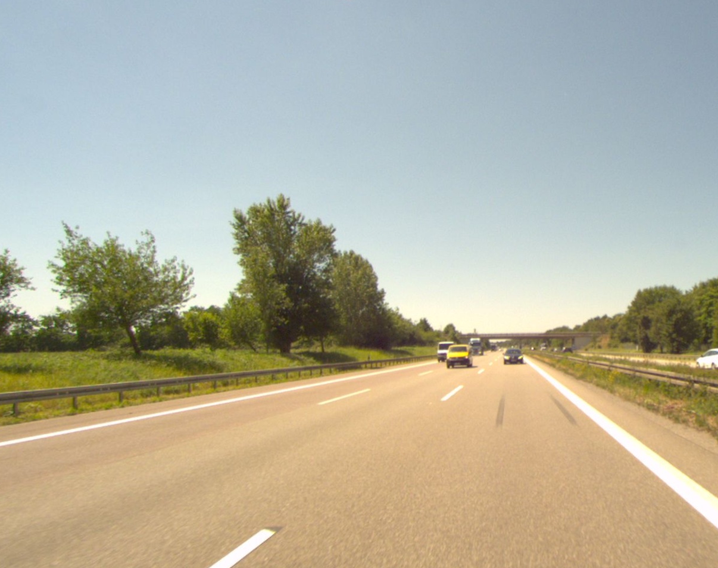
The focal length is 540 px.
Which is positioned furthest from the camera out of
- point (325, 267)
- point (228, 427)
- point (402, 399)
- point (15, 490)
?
point (325, 267)

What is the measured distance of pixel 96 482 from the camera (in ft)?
27.7

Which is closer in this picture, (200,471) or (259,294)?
(200,471)

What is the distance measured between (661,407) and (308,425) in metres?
8.35

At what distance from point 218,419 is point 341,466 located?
812 centimetres

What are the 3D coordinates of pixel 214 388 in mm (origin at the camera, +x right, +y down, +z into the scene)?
(-6772, 5457, 29899)

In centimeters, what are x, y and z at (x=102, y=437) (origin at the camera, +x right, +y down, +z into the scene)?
(-528, 343, 1345)

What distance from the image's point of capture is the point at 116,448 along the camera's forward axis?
38.1 feet

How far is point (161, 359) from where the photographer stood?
3186 cm

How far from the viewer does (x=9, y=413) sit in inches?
769

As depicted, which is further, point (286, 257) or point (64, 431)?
point (286, 257)

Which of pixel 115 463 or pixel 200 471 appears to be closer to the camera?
pixel 200 471

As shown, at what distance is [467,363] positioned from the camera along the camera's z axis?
4330 centimetres

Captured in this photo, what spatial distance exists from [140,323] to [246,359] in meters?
8.63

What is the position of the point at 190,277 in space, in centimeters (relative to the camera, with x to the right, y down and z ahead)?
(-867, -8, 3425)

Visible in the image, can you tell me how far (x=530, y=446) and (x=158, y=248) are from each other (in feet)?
94.6

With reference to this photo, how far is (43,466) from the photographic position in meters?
10.1

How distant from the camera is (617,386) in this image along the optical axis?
57.6 feet

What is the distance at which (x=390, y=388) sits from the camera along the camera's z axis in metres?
23.2

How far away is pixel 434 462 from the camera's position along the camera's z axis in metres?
7.74

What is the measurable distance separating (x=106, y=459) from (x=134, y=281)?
24.6 metres

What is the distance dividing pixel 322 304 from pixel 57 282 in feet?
74.6

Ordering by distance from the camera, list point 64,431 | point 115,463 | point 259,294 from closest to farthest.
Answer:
1. point 115,463
2. point 64,431
3. point 259,294
